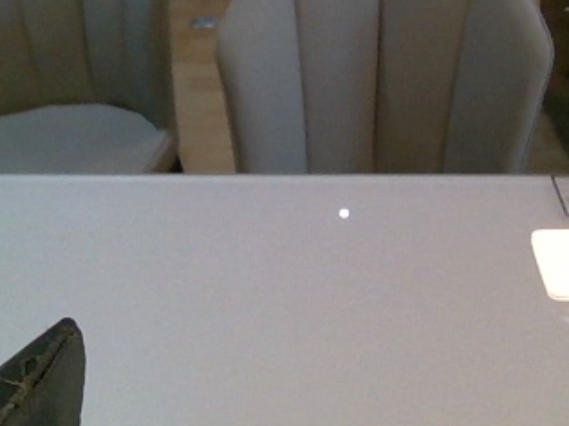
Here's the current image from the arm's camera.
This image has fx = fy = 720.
Let me know the depth of pixel column 120, row 414.
Answer:
About 20.7 inches
Let me know the depth of pixel column 242, row 338.
Answer:
About 23.4 inches
Let me know the depth of pixel column 176, row 313.
Answer:
About 24.6 inches
Let me know the depth of pixel column 307, row 98.
Answer:
About 40.1 inches
Let me know the depth of pixel column 226, row 347.
Answer:
About 23.0 inches
